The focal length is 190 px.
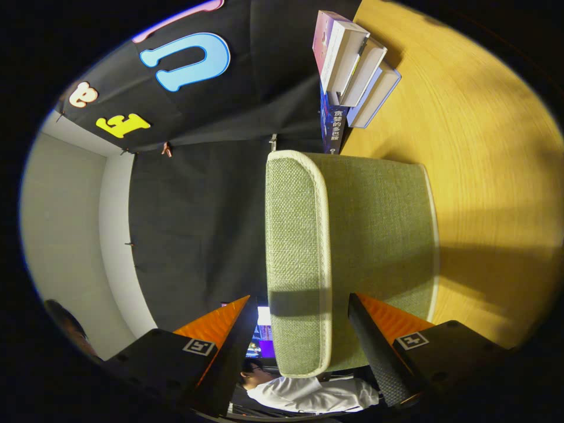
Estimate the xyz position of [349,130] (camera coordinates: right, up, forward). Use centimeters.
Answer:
(15.8, 23.1, 41.3)

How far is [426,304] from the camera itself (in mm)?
150

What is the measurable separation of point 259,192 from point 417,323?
101.4 centimetres

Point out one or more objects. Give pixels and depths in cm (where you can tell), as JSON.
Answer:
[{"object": "green fabric storage box", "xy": [356, 246], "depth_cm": 16.7}, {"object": "wooden tabletop", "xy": [498, 176]}, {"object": "white sleeve", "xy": [302, 390]}]

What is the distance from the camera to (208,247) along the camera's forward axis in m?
1.08

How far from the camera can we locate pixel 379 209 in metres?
0.17

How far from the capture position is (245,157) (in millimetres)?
1058

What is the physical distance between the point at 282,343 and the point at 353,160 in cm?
22.3

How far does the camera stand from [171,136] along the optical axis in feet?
3.26

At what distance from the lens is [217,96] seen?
2.261ft

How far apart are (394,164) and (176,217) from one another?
121.9cm

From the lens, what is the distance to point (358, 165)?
181 mm

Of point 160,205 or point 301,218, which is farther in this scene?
point 160,205

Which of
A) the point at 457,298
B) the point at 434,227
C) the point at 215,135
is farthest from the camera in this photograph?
the point at 215,135

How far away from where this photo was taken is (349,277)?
0.531ft

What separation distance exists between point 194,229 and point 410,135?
1162 millimetres

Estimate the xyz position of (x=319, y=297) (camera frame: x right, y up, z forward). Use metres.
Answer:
(0.030, -0.083, 0.146)

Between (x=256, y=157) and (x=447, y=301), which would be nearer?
(x=447, y=301)
